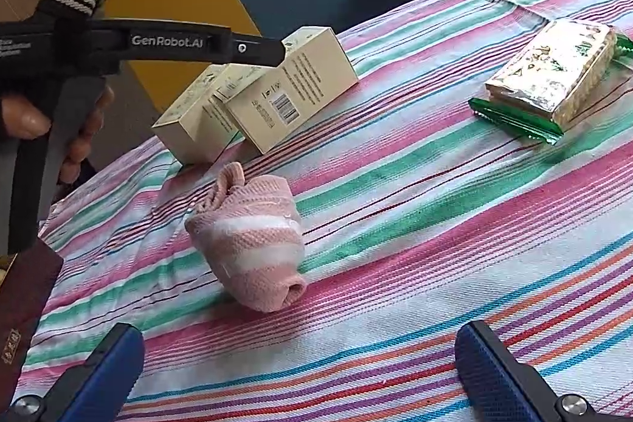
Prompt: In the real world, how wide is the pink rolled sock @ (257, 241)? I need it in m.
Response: 0.046 metres or so.

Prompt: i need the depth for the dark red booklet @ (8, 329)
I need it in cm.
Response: The dark red booklet @ (8, 329) sits about 25.4 centimetres away.

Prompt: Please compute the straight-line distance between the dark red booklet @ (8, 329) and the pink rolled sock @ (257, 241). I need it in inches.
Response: Somewhere around 11.4 inches.

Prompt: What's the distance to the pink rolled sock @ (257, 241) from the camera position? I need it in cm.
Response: It's roughly 14.4 centimetres from the lens.

